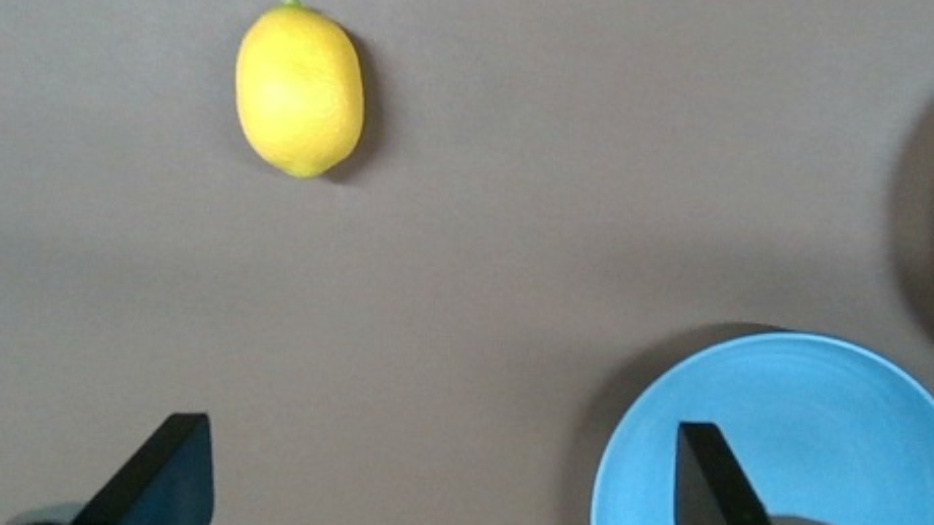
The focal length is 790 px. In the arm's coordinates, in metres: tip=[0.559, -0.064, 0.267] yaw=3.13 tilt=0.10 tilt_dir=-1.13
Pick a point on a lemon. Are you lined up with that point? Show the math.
Lemon: pixel (296, 66)
Going straight down, the gripper lands at: (498, 275)
Offset right in the picture ≈ -0.091 m
Offset up in the picture ≈ 0.109 m
Picture right, in the arm's axes = (cos(yaw), sin(yaw)) = (cos(3.13), sin(3.13)) = (-1.000, 0.012)
Picture up, in the arm's axes = (-sin(yaw), cos(yaw)) = (-0.012, -1.000)
Move = offset right * picture right + offset up * picture up = -0.091 * (-1.000, 0.012) + 0.109 * (-0.012, -1.000) = (0.090, -0.110) m
Goal = tip + move = (0.559, -0.064) + (0.090, -0.110) = (0.649, -0.174) m
Distance to move = sqrt(0.090^2 + (-0.110)^2) = 0.142 m
Lined up (within 0.02 m)? 0.142 >= 0.02, so no
